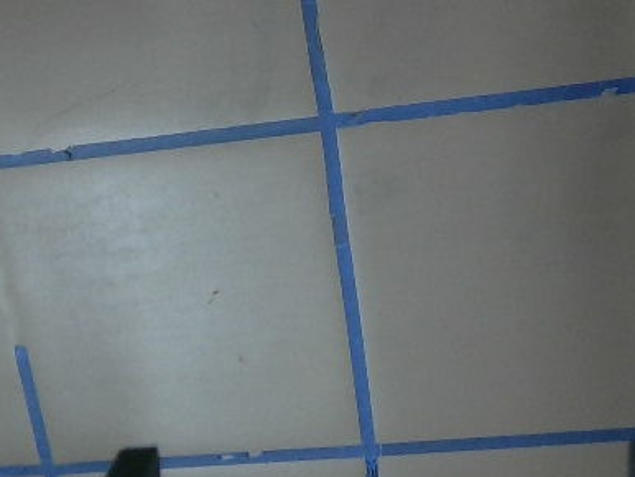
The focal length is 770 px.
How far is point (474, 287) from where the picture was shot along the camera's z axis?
51.5 cm

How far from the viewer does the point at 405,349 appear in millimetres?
534

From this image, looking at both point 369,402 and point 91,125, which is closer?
point 91,125

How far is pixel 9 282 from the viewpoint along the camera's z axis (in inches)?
21.94

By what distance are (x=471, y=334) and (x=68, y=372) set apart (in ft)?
0.96

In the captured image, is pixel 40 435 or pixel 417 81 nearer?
pixel 417 81

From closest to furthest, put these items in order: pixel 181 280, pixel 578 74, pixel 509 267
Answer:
pixel 578 74, pixel 509 267, pixel 181 280

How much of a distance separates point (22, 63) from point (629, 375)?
1.504 feet

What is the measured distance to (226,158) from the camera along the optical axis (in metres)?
0.51

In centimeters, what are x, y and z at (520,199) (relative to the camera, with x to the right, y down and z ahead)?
(13.2, -2.5, 49.4)

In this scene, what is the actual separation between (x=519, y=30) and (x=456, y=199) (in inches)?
4.50

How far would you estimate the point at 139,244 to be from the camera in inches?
21.11

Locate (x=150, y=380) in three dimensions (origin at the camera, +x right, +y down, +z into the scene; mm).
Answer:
(-121, 103, 566)

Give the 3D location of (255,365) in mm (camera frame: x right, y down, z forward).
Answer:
(-44, 90, 552)

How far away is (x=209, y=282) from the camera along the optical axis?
53.8cm

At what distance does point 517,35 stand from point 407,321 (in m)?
0.20

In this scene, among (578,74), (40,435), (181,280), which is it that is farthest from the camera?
(40,435)

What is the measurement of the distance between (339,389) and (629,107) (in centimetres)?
27.1

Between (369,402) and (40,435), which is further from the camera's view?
(40,435)

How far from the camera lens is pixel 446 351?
53.1 cm

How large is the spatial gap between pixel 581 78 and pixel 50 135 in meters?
0.35

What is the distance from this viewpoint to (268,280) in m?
0.53

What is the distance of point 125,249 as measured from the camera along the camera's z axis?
53.9cm
